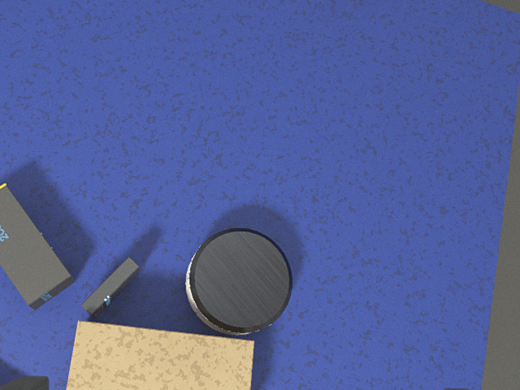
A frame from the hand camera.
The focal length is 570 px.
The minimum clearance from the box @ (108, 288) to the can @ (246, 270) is 4.0 cm.
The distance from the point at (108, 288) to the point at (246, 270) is 11.0 cm.
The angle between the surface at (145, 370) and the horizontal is 0 deg.
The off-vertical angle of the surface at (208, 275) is 90 deg.
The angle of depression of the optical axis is 68 deg.
